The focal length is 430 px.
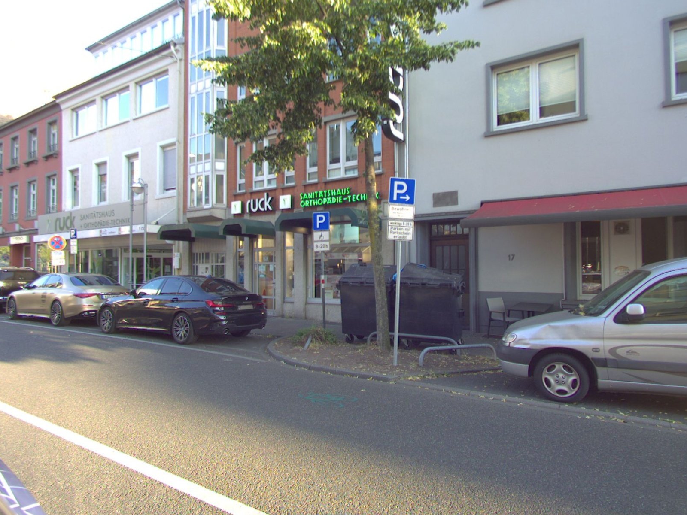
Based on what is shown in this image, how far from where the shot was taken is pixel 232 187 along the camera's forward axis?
47.8ft

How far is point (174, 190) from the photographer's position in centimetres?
1705

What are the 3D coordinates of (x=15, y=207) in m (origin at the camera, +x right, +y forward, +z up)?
(-19.22, 24.75, 2.87)

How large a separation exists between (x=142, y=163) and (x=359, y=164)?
1052 centimetres

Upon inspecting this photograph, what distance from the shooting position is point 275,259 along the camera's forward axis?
44.0ft

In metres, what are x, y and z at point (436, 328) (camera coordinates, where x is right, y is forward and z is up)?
(1.73, 8.01, -1.28)

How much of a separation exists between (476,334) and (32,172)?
81.1 ft

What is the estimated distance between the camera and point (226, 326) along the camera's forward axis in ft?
27.9

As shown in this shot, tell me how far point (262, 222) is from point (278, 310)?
2.70 metres

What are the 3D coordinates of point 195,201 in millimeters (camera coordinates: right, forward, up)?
(-5244, 15038, 1924)

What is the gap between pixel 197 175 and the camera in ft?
49.3

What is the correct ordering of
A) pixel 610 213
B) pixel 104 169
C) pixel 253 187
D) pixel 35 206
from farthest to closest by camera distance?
pixel 35 206
pixel 104 169
pixel 253 187
pixel 610 213

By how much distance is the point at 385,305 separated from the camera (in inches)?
287

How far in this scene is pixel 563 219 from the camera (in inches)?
296

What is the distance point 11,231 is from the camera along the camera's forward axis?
24352mm

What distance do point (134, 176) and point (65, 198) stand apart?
5.11 meters

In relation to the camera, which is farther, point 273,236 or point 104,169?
point 104,169

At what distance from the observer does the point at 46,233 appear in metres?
19.3

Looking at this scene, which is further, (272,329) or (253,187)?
(253,187)

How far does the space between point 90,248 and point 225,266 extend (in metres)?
8.24

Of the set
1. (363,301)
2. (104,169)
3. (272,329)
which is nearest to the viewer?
(363,301)

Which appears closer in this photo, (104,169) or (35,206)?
(104,169)

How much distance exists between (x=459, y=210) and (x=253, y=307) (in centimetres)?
536
